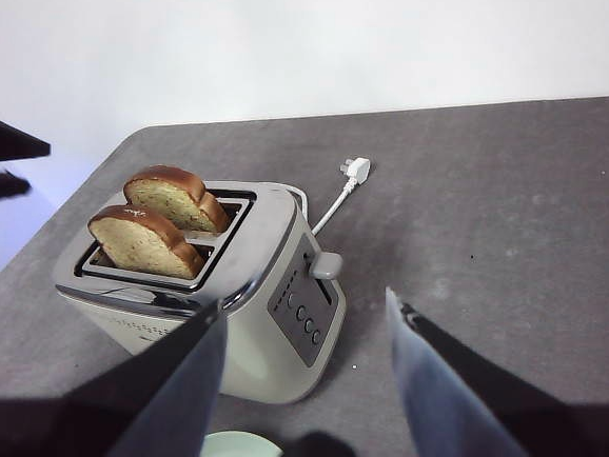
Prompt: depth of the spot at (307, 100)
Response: 856 mm

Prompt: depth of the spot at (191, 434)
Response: 105 mm

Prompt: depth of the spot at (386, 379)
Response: 477 mm

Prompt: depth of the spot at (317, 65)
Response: 794 mm

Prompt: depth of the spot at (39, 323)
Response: 736 mm

